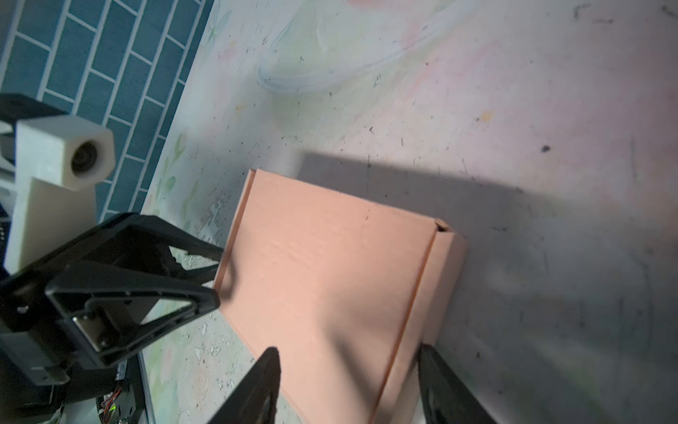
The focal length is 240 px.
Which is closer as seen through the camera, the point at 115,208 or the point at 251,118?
the point at 251,118

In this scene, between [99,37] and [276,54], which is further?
[99,37]

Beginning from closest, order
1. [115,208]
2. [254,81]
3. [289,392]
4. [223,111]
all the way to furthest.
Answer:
[289,392]
[254,81]
[223,111]
[115,208]

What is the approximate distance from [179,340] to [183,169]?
0.842 feet

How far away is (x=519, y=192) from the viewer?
11.3cm

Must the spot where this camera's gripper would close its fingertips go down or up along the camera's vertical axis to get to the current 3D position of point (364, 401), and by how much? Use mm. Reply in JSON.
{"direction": "down", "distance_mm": 17}

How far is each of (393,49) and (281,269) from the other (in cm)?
16.6

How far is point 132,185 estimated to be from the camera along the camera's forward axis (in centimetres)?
55.3

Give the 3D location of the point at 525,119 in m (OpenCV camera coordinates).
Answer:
(0.089, -0.047, 0.118)

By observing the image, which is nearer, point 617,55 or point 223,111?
point 617,55

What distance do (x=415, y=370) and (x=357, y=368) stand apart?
2.3 centimetres

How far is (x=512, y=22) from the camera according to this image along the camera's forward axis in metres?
0.130

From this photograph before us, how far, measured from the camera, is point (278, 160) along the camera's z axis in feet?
0.789

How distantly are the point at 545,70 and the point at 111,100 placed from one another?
691mm

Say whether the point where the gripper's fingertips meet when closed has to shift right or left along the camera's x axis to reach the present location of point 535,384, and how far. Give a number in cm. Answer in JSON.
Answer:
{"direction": "right", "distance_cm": 7.9}

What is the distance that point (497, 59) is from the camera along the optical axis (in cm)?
13.1

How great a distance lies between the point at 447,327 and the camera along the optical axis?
0.397ft

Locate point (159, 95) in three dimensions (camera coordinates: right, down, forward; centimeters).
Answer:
(-40.8, -26.0, 52.5)

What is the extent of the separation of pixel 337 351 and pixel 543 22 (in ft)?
0.596

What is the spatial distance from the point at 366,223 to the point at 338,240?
0.055 feet

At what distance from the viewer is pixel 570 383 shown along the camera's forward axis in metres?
0.092

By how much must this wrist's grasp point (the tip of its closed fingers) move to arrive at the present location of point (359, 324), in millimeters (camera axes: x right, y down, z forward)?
(7, -9, 9)

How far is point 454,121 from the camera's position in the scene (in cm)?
13.9

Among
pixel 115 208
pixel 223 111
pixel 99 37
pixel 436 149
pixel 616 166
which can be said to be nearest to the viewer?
pixel 616 166

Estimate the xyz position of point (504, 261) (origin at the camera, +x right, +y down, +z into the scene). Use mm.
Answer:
(75, 17, 112)

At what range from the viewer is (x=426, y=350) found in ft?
0.290

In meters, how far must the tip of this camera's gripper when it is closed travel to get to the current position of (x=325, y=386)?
0.024
